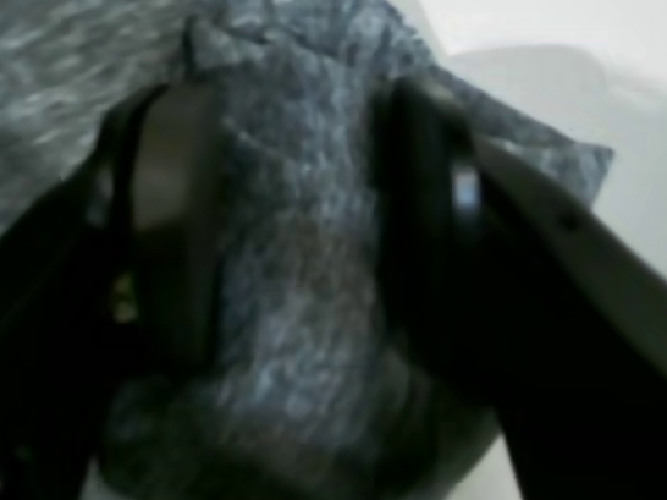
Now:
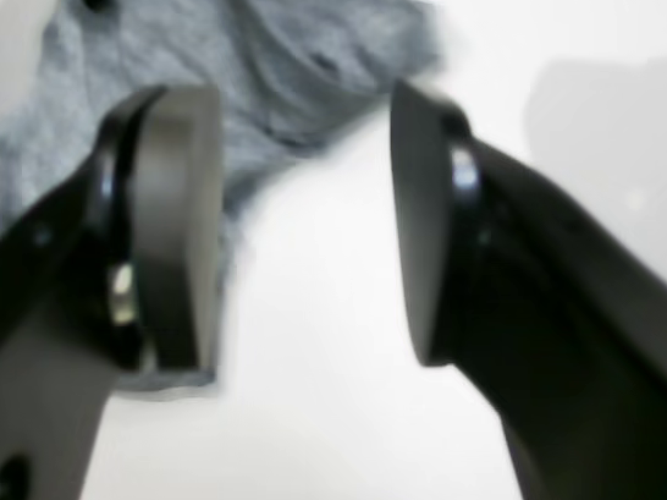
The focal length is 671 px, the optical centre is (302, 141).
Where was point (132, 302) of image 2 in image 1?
on the gripper
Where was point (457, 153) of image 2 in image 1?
on the gripper
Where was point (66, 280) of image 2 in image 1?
on the gripper
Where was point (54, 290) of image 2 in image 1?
on the gripper
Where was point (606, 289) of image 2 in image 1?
on the gripper
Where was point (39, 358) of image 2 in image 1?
on the gripper
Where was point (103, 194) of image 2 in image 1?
on the gripper
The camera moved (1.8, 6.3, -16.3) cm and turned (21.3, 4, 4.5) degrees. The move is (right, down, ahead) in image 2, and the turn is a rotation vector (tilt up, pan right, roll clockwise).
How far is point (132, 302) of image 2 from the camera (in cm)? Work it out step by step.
In image 1: it moves with the camera, so can't triangulate
Depth: about 8.6 cm
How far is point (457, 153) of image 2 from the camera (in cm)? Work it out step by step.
In image 1: it moves with the camera, so can't triangulate
Depth: about 8.5 cm
